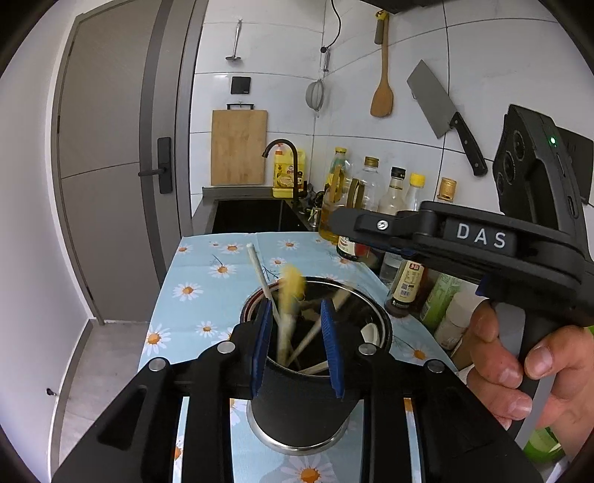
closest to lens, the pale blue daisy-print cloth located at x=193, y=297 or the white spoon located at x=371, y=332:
The white spoon.
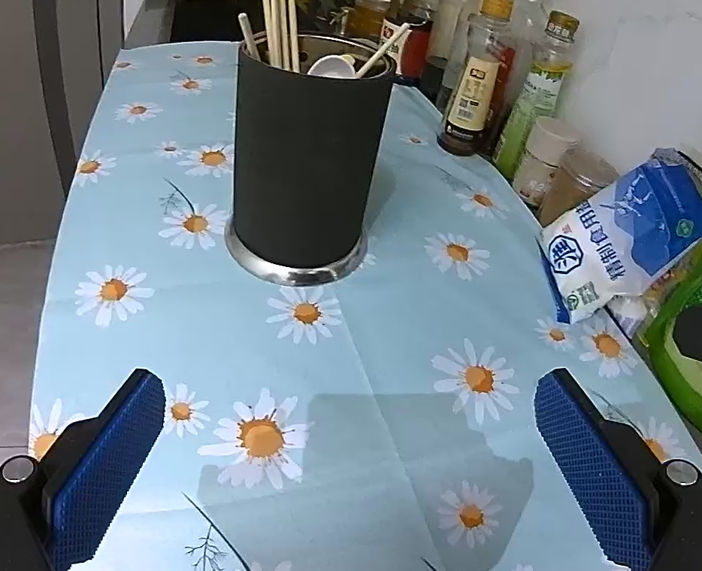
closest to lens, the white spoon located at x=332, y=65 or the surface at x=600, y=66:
The white spoon located at x=332, y=65.
